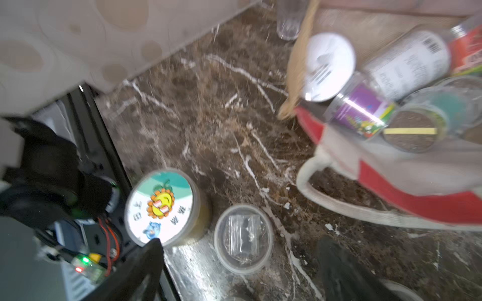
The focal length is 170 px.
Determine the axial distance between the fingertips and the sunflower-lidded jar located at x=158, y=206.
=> The approach-axis offset between the TCP and the sunflower-lidded jar located at x=158, y=206 is 81 millimeters.
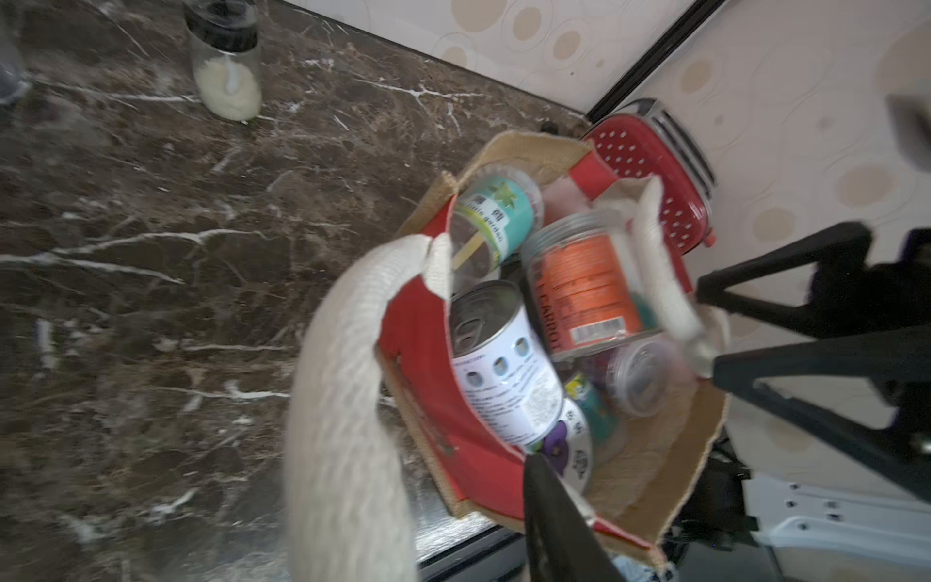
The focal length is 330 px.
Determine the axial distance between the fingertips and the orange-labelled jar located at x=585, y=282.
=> The approach-axis offset between the TCP and the orange-labelled jar located at x=585, y=282 is 136 millimeters.
